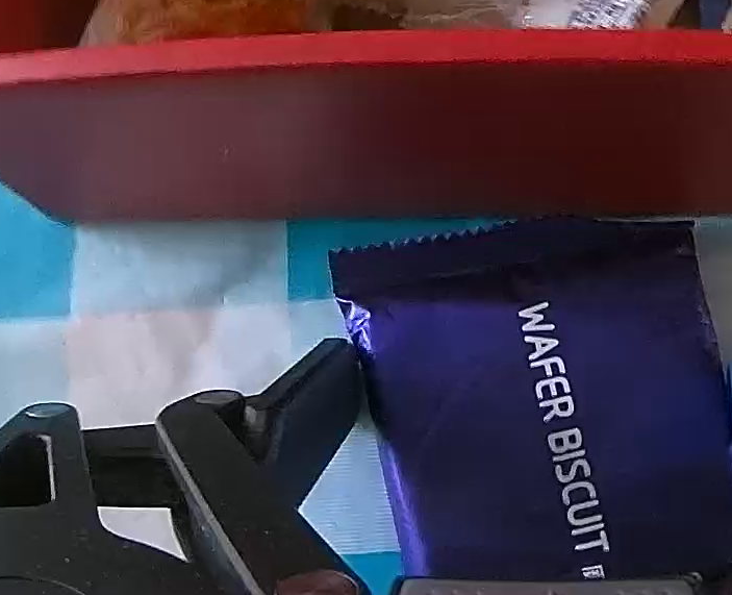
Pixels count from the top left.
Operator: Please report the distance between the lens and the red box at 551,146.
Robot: roughly 13.3 centimeters
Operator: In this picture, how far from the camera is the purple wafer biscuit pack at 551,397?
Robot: roughly 14.0 centimeters
